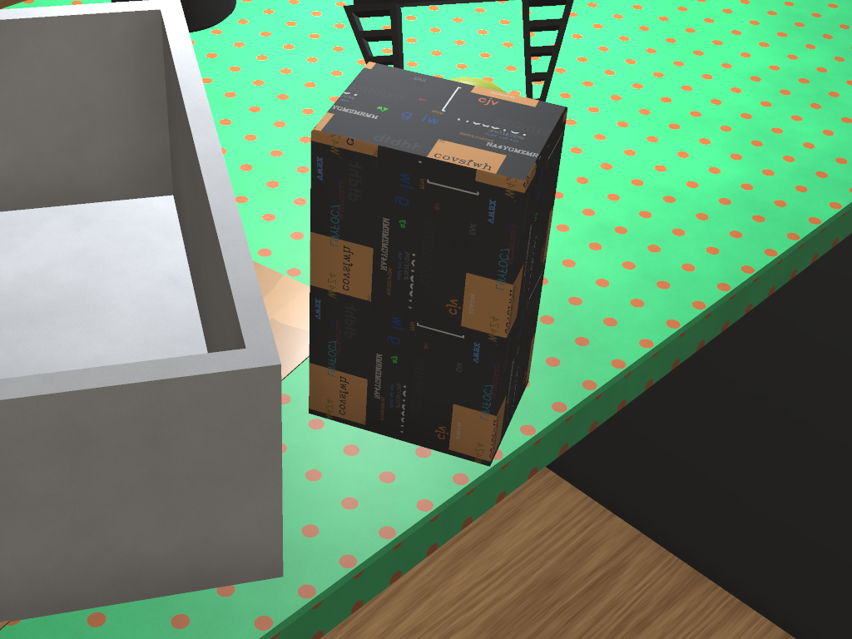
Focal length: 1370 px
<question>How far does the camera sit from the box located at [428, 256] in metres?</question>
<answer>About 0.578 metres.</answer>
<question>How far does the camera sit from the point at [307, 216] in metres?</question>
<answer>About 0.788 metres.</answer>
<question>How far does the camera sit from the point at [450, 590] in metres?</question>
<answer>About 1.750 metres.</answer>
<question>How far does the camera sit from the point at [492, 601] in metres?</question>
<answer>About 1.740 metres.</answer>
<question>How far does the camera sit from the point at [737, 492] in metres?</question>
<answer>About 1.683 metres.</answer>
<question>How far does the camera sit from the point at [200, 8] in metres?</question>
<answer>About 0.938 metres.</answer>
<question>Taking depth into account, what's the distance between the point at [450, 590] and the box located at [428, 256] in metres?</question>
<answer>About 1.230 metres.</answer>
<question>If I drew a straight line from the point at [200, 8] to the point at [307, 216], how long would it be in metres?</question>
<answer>About 0.231 metres.</answer>
